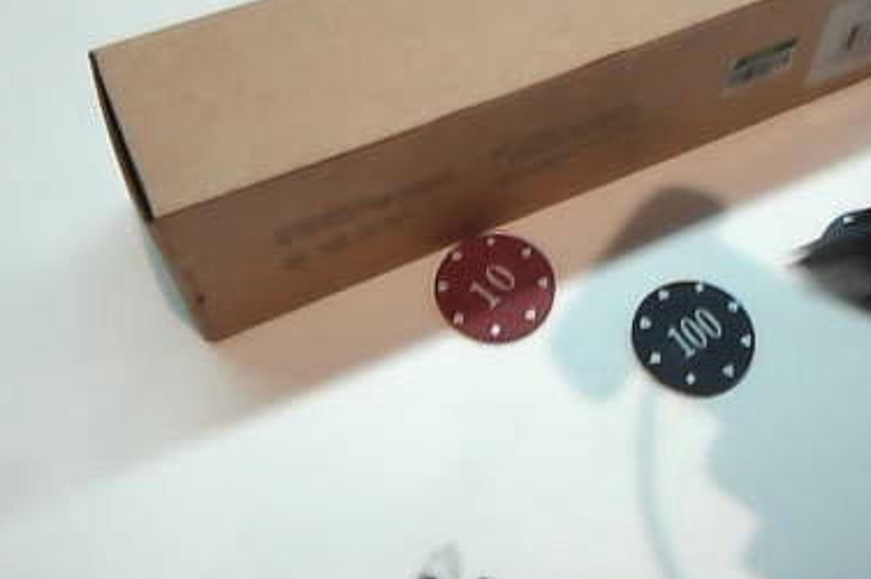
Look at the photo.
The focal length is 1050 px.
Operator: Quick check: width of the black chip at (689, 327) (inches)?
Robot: ~1.5 inches.
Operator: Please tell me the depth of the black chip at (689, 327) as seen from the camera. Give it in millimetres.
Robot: ~331 millimetres.
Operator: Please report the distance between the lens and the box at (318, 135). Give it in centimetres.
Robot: ~28.4 centimetres.
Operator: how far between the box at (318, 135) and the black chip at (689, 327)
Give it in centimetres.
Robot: ~13.0 centimetres.
